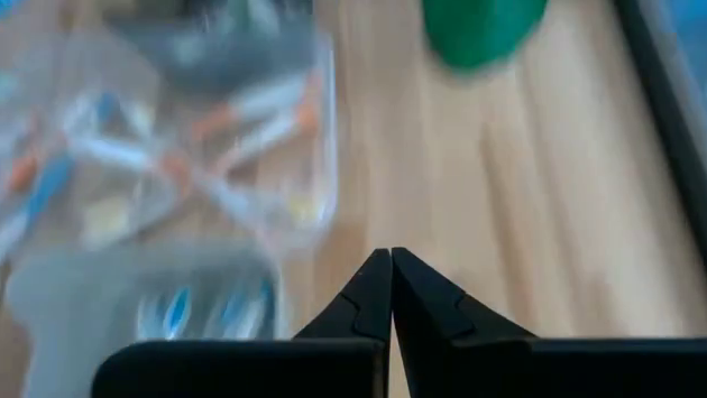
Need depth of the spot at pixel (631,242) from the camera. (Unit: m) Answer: The spot at pixel (631,242) sits 0.262 m from the camera.
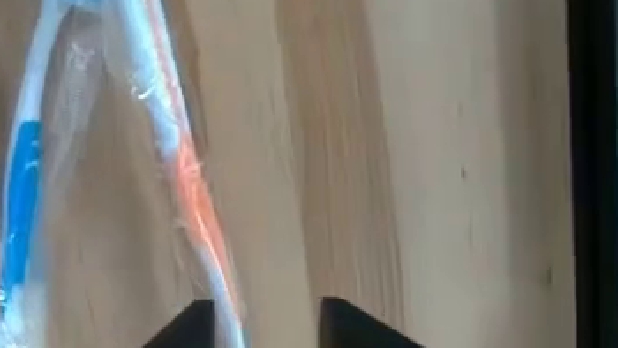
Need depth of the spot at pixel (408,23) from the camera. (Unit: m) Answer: The spot at pixel (408,23) sits 0.190 m from the camera.
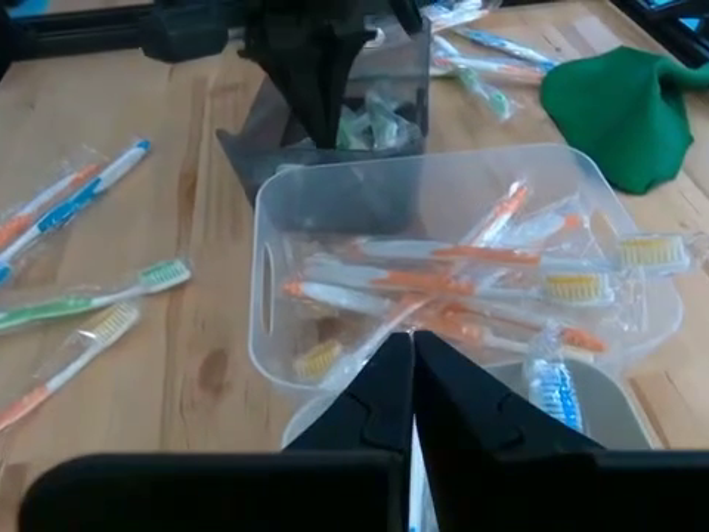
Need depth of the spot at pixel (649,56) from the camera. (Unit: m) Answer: The spot at pixel (649,56) sits 0.387 m from the camera.
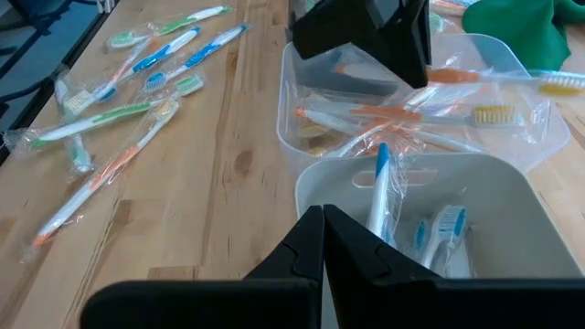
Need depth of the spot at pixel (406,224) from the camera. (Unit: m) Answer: The spot at pixel (406,224) sits 0.232 m from the camera.
